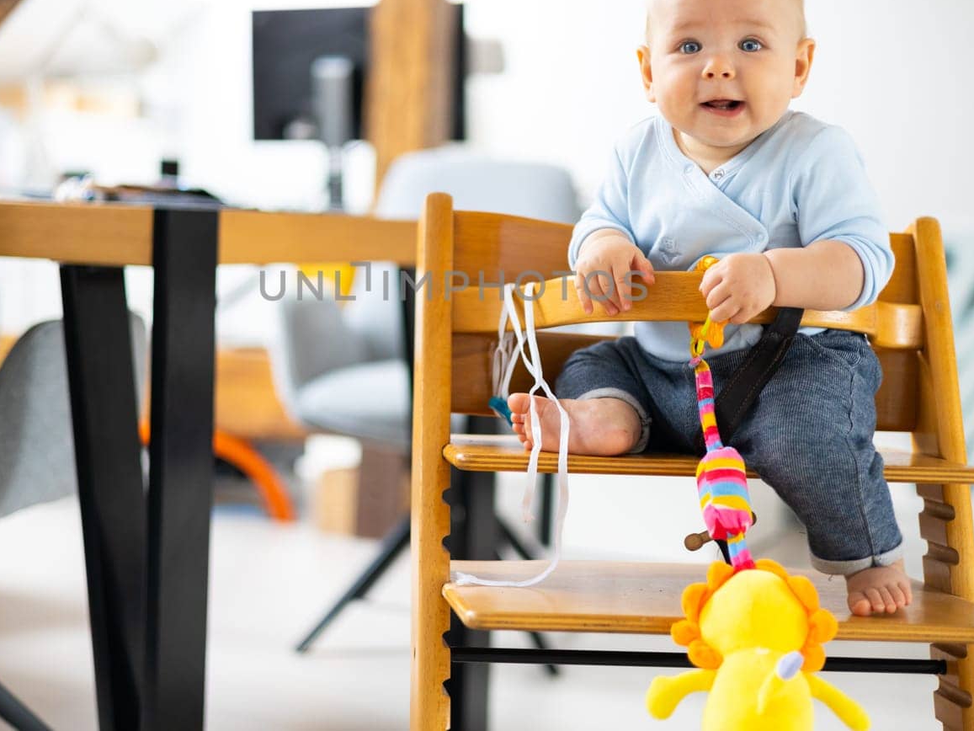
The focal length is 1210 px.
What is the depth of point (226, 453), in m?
2.777
